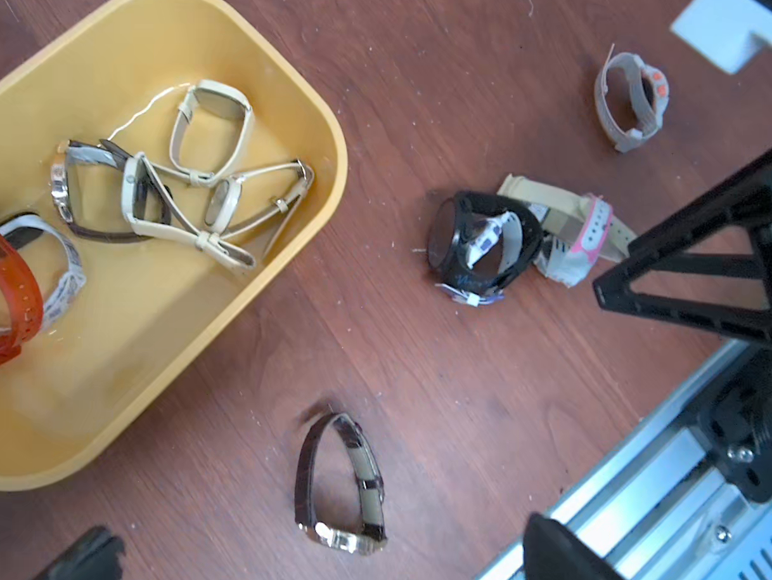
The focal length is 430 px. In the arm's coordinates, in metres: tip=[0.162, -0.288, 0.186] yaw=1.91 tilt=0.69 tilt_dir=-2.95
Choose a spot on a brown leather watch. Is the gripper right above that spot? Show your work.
Brown leather watch: pixel (367, 474)
Where the gripper would land: (297, 438)
Offset right in the picture ~ 0.040 m
Offset up in the picture ~ -0.018 m
Picture right, in the arm's axes = (cos(yaw), sin(yaw)) = (cos(1.91), sin(1.91)) = (-0.333, 0.943)
Picture up, in the arm's axes = (-sin(yaw), cos(yaw)) = (-0.943, -0.333)
Move = offset right * picture right + offset up * picture up = 0.040 * (-0.333, 0.943) + (-0.018) * (-0.943, -0.333) = (0.004, 0.044) m
Goal = tip + move = (0.162, -0.288) + (0.004, 0.044) = (0.166, -0.244) m
Length of the move = sqrt(0.004**2 + 0.044**2) = 0.044 m
Lined up (within 0.02 m)? 0.044 >= 0.02, so no
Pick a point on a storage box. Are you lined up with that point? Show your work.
Storage box: pixel (135, 337)
Where the gripper would land: (297, 438)
Offset right in the picture ~ -0.101 m
Offset up in the picture ~ 0.058 m
Picture right, in the arm's axes = (cos(yaw), sin(yaw)) = (cos(1.91), sin(1.91)) = (-0.333, 0.943)
Picture up, in the arm's axes = (-sin(yaw), cos(yaw)) = (-0.943, -0.333)
Move = offset right * picture right + offset up * picture up = -0.101 * (-0.333, 0.943) + 0.058 * (-0.943, -0.333) = (-0.021, -0.115) m
Goal = tip + move = (0.162, -0.288) + (-0.021, -0.115) = (0.141, -0.403) m
Length of the move = sqrt((-0.021)**2 + (-0.115)**2) = 0.117 m
Lined up (within 0.02 m)? 0.117 >= 0.02, so no
